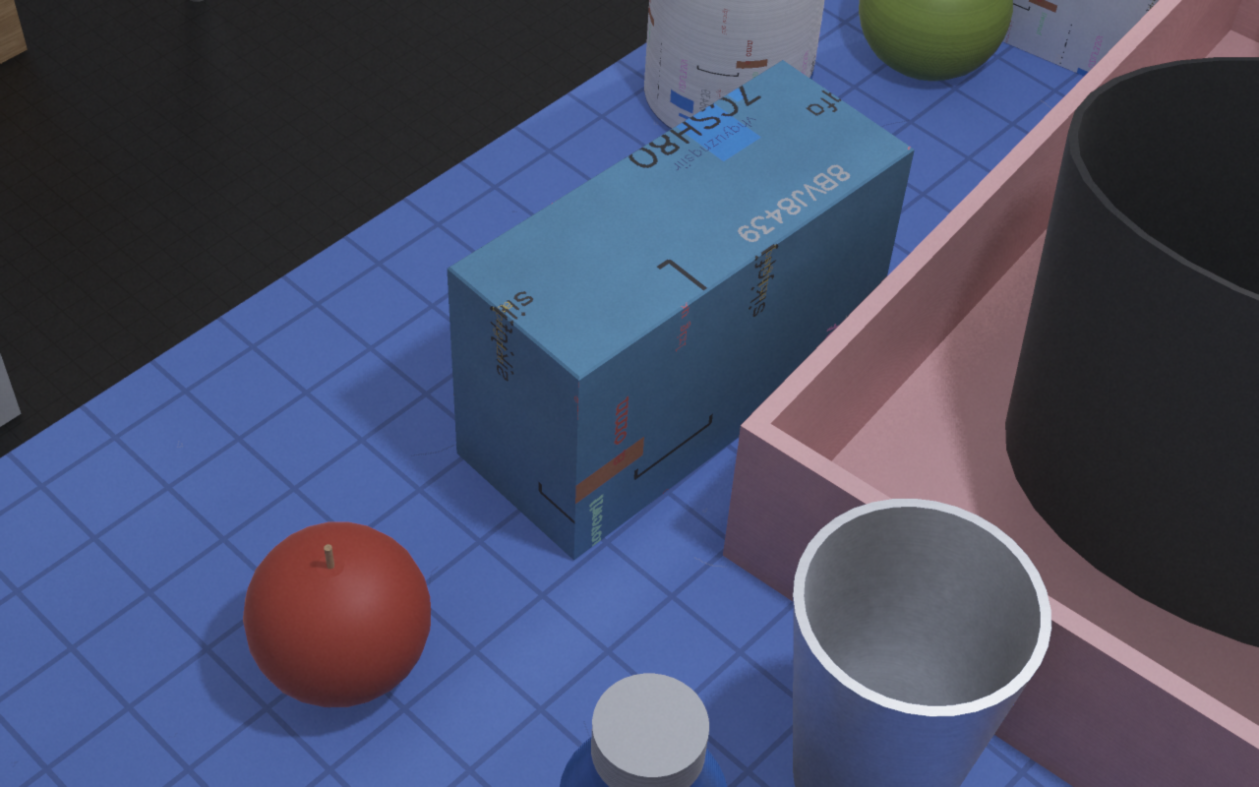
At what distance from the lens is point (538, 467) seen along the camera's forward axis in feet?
2.085

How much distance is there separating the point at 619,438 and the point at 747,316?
0.063m

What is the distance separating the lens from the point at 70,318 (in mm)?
1896

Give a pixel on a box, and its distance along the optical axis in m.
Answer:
(667, 301), 0.600 m

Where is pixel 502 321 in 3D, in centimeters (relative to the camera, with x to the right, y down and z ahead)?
(-4.2, -2.4, 59.6)

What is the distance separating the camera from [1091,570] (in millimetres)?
658

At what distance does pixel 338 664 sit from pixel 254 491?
11.5cm

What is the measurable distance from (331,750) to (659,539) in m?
0.140

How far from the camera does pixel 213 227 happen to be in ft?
6.522

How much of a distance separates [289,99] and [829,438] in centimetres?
157.2

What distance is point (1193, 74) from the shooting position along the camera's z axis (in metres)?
0.651

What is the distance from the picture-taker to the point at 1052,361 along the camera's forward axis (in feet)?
1.942

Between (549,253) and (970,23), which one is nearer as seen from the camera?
(549,253)

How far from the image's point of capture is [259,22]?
87.07 inches

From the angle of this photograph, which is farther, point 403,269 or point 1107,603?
point 403,269

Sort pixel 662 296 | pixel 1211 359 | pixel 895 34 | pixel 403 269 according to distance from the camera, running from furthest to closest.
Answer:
pixel 895 34 > pixel 403 269 > pixel 662 296 > pixel 1211 359

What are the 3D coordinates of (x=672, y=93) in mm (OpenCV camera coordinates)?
(18, -128, 783)

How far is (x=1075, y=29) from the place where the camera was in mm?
823
